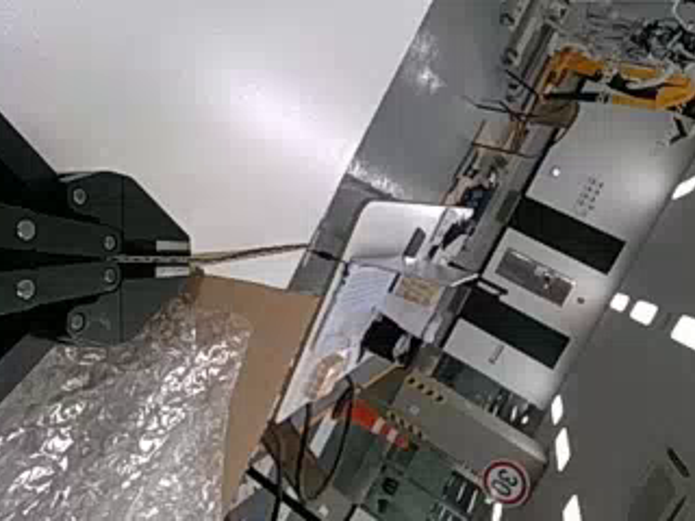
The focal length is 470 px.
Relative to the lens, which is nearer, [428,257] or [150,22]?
[150,22]

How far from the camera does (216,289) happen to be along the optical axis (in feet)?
0.88

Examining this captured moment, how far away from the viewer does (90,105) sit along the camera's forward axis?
269 millimetres

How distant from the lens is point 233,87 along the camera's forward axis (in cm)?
35.4

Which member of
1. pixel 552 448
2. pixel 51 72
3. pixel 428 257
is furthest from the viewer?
pixel 552 448

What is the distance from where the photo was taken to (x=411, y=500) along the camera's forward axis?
31.776ft

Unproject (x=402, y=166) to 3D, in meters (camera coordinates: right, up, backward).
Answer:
(0.380, 0.644, -3.178)

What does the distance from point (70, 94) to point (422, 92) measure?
9.382ft

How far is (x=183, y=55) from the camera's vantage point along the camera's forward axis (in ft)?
1.00

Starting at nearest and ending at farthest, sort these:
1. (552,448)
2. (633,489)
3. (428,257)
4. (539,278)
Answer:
(428,257)
(633,489)
(552,448)
(539,278)

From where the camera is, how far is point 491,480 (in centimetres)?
443.6

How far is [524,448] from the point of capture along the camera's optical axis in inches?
280.30

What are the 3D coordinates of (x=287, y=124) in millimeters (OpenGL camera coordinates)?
(-53, 123, -430)

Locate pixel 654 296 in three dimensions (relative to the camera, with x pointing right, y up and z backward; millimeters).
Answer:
(4354, -509, -6350)

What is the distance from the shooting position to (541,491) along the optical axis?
21.593ft

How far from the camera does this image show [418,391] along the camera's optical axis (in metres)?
7.75

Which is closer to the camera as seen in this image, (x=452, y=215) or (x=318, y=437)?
(x=452, y=215)

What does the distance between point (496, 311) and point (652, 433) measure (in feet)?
18.05

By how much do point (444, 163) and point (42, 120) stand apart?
150.05 inches

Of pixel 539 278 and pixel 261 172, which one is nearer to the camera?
pixel 261 172

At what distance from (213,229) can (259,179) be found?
6.2 cm

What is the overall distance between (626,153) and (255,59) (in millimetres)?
10045

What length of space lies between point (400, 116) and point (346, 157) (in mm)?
2390
